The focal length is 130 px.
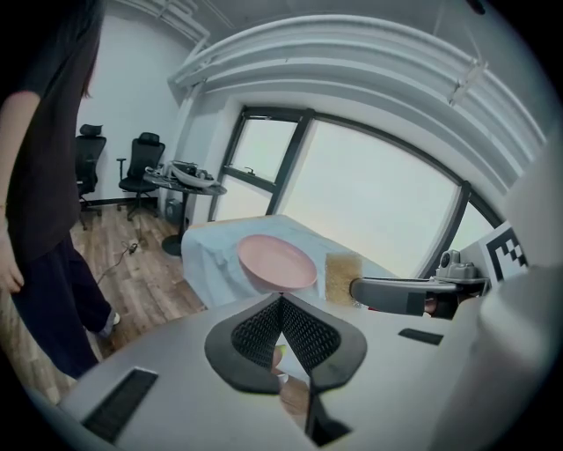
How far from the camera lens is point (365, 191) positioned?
102.2cm

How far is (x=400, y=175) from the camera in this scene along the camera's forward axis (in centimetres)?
86.2

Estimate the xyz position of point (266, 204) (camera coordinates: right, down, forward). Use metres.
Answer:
(-0.171, -0.244, 1.453)

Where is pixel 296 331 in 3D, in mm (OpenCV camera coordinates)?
(10, 74, 80)

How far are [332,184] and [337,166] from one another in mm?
171

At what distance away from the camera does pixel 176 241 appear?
125.0 centimetres

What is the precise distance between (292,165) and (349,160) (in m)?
0.534

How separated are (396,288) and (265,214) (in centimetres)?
142.7

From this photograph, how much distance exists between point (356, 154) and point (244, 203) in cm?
131.2

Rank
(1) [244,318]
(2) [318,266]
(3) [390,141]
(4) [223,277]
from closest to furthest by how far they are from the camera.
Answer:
(1) [244,318] → (4) [223,277] → (2) [318,266] → (3) [390,141]

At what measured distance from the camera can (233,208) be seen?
169.1 cm

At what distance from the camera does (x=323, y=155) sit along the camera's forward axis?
1141 mm

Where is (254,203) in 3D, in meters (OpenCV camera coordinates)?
(-0.315, -0.279, 1.525)

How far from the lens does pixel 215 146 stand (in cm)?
136.3

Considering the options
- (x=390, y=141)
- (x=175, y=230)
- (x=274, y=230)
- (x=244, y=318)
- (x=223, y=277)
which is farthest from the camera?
(x=175, y=230)

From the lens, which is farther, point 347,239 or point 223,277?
point 347,239

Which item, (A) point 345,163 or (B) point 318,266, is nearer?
(B) point 318,266

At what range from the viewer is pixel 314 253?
0.591 meters

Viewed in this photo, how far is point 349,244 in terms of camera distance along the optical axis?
1.141m

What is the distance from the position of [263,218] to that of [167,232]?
146.3 centimetres

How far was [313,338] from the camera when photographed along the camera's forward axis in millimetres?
65

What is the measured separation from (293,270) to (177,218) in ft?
5.969

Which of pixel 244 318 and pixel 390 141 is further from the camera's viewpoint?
pixel 390 141
